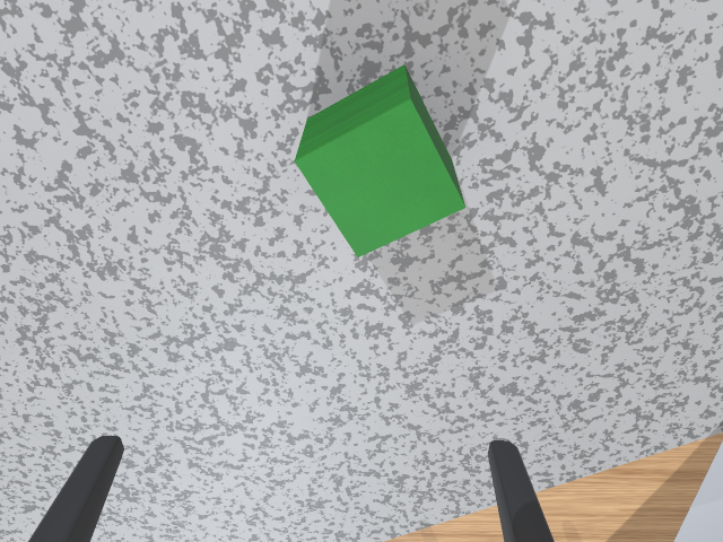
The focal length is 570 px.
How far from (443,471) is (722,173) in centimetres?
21.4

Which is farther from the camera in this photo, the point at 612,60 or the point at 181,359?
the point at 181,359

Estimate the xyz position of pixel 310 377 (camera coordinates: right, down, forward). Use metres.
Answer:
(-0.027, 0.056, 0.296)

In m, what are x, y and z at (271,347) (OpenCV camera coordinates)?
(-0.045, 0.038, 0.285)

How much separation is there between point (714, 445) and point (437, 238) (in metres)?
0.212

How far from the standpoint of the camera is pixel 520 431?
31.6 cm

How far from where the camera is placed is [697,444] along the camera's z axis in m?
0.319

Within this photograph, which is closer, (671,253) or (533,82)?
(533,82)

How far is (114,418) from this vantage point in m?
0.316

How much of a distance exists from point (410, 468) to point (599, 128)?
216mm

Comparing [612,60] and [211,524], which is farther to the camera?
[211,524]

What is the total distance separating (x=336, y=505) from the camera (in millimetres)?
357

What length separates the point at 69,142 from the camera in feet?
0.745

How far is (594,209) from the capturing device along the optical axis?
0.784 ft

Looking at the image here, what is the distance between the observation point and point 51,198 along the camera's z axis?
0.791 ft

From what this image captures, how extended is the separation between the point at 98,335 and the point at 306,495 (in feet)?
0.523

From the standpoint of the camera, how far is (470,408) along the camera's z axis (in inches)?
12.06
